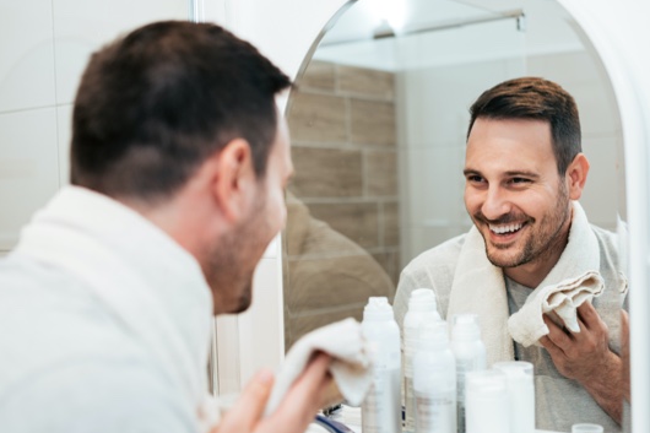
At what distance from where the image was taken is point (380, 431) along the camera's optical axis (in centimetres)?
122

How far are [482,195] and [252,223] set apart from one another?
1.37 ft

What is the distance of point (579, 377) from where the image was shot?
46.0 inches

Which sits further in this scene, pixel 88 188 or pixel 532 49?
pixel 532 49

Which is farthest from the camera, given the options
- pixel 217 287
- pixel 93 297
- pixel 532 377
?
pixel 532 377

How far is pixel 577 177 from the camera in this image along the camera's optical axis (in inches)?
45.6

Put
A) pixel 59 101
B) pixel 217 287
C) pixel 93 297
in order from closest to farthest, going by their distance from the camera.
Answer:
pixel 93 297
pixel 217 287
pixel 59 101

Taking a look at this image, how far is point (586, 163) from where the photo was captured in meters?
1.15

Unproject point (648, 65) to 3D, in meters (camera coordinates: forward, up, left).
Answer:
(1.09, 0.19, -0.41)

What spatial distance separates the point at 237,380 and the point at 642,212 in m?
0.76

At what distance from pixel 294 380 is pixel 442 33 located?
0.59 meters

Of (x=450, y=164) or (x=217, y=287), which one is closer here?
(x=217, y=287)

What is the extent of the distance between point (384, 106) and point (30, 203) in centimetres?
59

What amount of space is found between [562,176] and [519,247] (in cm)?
12

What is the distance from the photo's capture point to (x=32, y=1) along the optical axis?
143 centimetres

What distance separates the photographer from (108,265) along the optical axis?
0.83 meters

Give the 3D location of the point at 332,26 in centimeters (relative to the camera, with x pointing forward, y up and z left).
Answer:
(138, 30, -1)

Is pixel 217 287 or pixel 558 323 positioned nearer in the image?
pixel 217 287

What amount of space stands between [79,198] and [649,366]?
28.2 inches

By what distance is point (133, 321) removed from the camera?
81 centimetres

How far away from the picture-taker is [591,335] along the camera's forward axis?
115 centimetres

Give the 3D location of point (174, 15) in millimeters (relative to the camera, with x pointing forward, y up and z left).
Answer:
(1490, 341, 254)

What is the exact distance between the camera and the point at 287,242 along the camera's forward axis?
1.45 m
